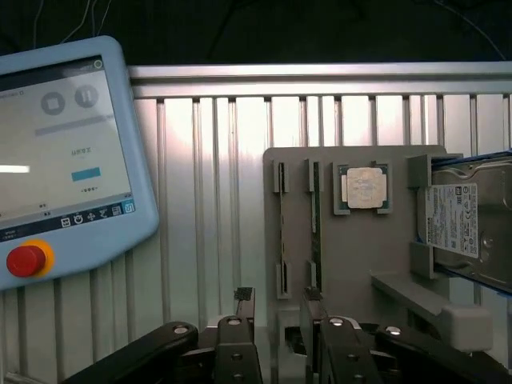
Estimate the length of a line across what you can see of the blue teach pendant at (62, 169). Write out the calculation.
Real span ≈ 23.0 cm
Edge pixels: (38, 49), (83, 270)
Span in the image = √((83 − 38)² + (270 − 49)²) = 226 px
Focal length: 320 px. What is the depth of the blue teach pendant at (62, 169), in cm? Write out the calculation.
Distance = focal length × real span / span in the image = 320 × 23.0 / 226 = 32.6 cm
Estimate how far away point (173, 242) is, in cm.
34.9
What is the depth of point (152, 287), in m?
0.349
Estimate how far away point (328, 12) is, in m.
1.179
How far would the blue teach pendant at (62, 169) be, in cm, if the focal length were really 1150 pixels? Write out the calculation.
Distance = focal length × real span / span in the image = 1150 × 23.0 / 226 = 117.0 cm
